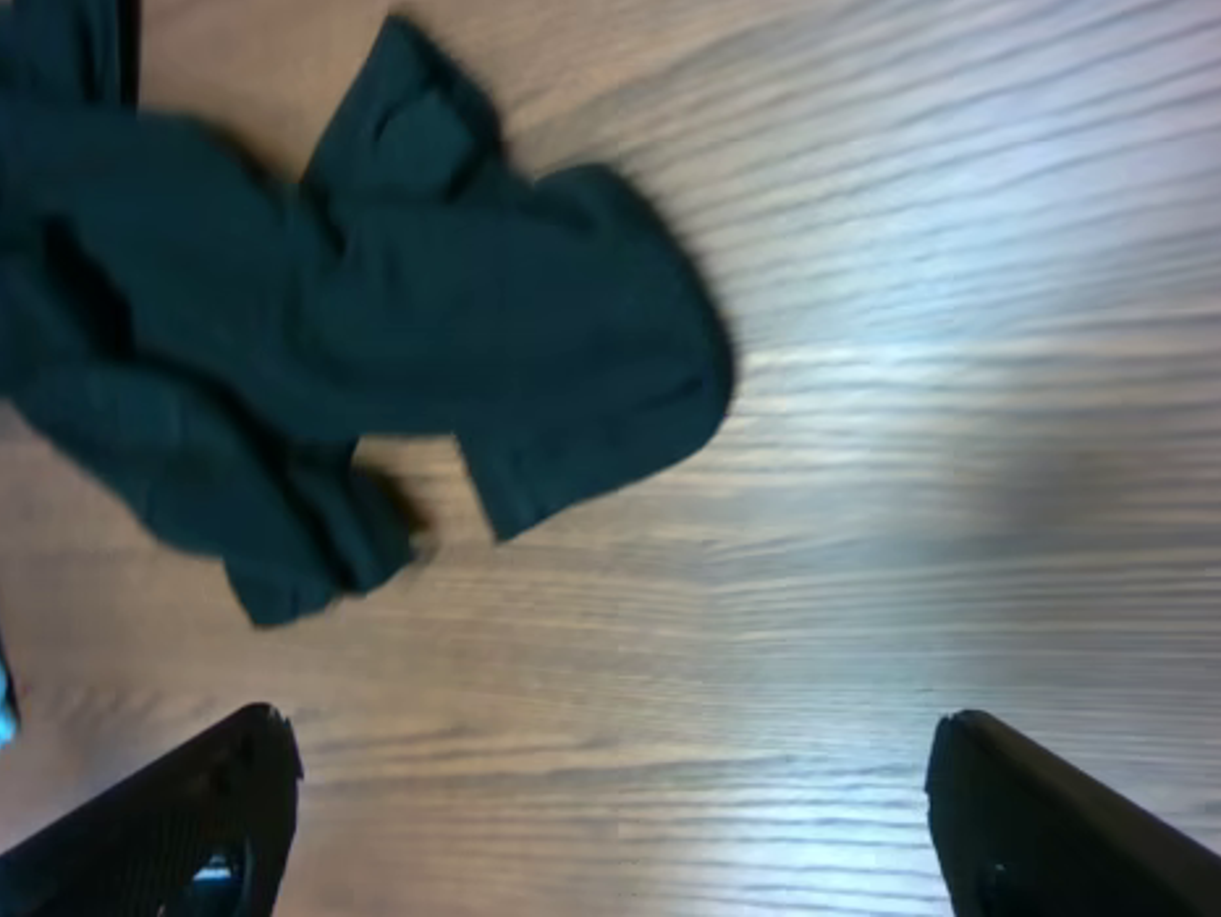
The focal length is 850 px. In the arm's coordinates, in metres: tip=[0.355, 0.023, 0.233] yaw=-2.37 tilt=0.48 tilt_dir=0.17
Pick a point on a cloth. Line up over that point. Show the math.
Cloth: at (218, 318)
Going straight down, the gripper lands at: (874, 442)
Offset right in the picture ≈ -0.307 m
Offset up in the picture ≈ 0.041 m
Picture right, in the arm's axes = (cos(yaw), sin(yaw)) = (cos(-2.37), sin(-2.37)) = (-0.717, -0.697)
Picture up, in the arm's axes = (-sin(yaw), cos(yaw)) = (0.697, -0.717)
Move = offset right × picture right + offset up × picture up = -0.307 × (-0.717, -0.697) + 0.041 × (0.697, -0.717) = (0.249, 0.185) m
Goal = tip + move = (0.355, 0.023) + (0.249, 0.185) = (0.604, 0.208) m
Length of the move = √(0.249² + 0.185²) = 0.310 m
Already lined up (within 0.02 m)? 0.310 ≥ 0.02, so no
